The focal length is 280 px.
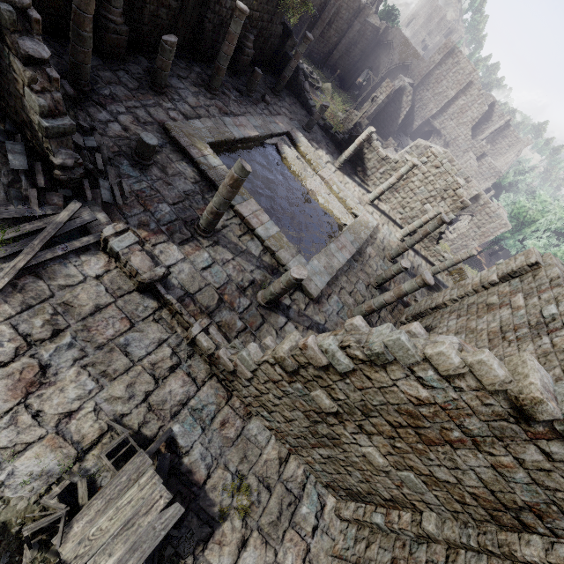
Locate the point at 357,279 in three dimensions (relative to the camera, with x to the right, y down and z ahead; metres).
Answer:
(4.02, -0.12, 15.06)

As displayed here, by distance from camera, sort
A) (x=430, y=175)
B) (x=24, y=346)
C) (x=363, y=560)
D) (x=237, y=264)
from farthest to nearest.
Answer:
1. (x=430, y=175)
2. (x=237, y=264)
3. (x=363, y=560)
4. (x=24, y=346)

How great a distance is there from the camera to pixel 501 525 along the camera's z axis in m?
5.24

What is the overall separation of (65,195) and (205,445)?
7811 mm

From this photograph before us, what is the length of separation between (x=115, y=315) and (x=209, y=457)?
4408 millimetres

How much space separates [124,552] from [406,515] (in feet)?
19.9

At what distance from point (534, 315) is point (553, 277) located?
200 centimetres

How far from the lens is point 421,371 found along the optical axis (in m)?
4.62

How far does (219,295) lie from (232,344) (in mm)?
2237

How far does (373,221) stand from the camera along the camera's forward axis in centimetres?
1875

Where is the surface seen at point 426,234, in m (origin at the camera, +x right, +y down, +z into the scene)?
(8.34, -2.73, 16.33)

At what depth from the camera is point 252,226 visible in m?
11.7

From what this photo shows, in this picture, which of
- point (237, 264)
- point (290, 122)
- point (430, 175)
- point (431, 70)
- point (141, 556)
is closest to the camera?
point (141, 556)

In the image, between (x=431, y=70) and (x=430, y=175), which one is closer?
(x=430, y=175)

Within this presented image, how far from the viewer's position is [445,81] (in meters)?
40.9

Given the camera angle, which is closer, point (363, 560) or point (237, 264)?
point (363, 560)

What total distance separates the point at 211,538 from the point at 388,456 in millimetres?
4436

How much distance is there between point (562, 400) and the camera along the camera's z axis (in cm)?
401

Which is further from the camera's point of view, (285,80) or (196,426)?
(285,80)

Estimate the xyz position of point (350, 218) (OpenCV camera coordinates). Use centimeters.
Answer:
(449, -420, 1855)

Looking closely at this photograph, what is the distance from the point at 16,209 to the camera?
7.12 m

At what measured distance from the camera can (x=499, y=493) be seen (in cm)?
492

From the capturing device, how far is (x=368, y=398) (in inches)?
219
